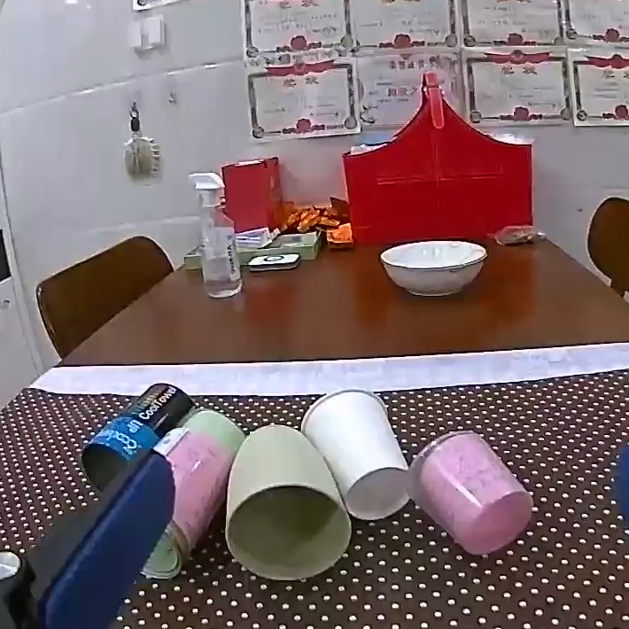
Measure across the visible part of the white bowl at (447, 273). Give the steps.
True size ≈ 14.5 cm
Edge pixels: (385, 268), (480, 268)
Size in the image = 480 - 385 = 95 px
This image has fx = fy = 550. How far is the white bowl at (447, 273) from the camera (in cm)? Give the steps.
Distance from the camera = focal length · true size / size in the image = 550 · 14.5 / 95 = 83.9 cm
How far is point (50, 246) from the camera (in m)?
1.403
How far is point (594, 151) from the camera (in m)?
1.333
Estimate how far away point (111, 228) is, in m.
1.387
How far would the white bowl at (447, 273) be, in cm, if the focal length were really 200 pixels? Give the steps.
Distance from the camera = focal length · true size / size in the image = 200 · 14.5 / 95 = 30.5 cm
